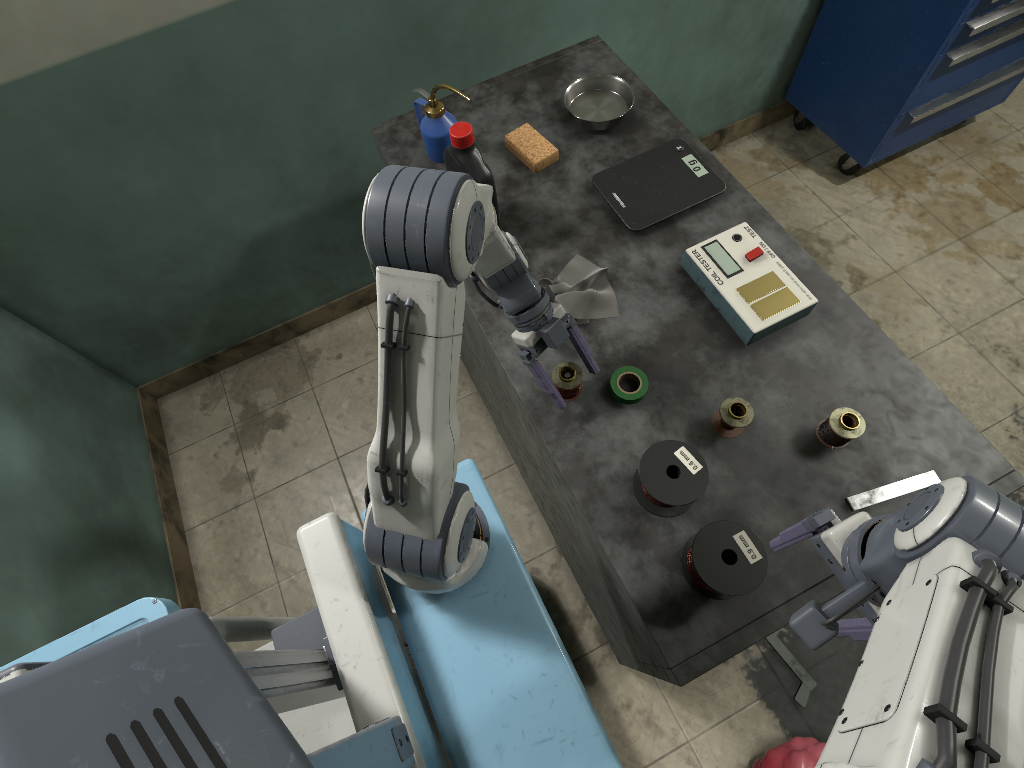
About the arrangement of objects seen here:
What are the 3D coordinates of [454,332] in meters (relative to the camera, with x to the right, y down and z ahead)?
(-0.054, -0.048, 0.510)

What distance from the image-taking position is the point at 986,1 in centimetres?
156.1

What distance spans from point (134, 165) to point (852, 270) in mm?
2296

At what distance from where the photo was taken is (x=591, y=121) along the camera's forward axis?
1.14m

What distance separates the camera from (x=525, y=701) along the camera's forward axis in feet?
2.04

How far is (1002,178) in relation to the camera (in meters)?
2.15

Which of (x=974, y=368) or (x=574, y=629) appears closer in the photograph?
(x=574, y=629)

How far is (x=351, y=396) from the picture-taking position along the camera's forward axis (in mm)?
1971

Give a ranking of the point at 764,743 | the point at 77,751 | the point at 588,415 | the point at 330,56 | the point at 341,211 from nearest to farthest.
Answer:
the point at 77,751, the point at 588,415, the point at 330,56, the point at 764,743, the point at 341,211

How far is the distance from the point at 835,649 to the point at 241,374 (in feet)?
6.99

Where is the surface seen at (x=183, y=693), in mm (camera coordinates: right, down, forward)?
(-132, 124, 219)

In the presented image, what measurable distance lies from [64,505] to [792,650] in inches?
77.02

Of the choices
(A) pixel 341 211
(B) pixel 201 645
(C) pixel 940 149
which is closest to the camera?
(B) pixel 201 645

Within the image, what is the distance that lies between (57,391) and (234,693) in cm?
175.5

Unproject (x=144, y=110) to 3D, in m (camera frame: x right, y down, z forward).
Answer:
(-0.843, -0.627, 1.251)

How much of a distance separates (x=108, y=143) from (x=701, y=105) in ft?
6.29

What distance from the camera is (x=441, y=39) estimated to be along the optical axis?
1427mm

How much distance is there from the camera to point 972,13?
62.10 inches

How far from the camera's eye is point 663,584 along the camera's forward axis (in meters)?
0.78

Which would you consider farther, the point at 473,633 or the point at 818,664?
the point at 818,664

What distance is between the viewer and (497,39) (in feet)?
4.91

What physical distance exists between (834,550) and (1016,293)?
2.17 meters
